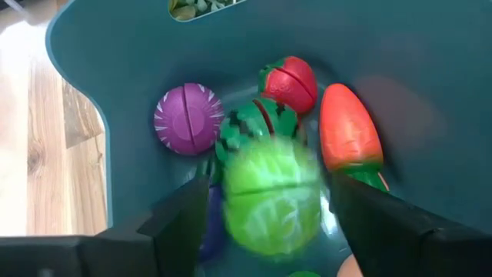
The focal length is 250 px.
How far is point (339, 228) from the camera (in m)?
0.172
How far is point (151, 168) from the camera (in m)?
0.178
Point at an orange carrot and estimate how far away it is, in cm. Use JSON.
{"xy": [350, 131], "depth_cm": 16.1}
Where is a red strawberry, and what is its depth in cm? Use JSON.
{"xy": [290, 81], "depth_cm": 18.1}
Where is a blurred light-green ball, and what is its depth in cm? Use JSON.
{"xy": [274, 195], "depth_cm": 10.4}
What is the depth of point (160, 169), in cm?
19.0
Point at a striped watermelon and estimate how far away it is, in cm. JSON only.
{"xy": [257, 122], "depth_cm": 15.0}
